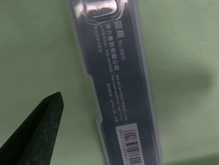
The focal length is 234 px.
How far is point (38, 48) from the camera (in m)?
0.139
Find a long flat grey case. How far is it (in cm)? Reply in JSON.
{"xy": [116, 81], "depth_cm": 13.1}
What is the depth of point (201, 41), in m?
0.138
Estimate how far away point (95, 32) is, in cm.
12.3
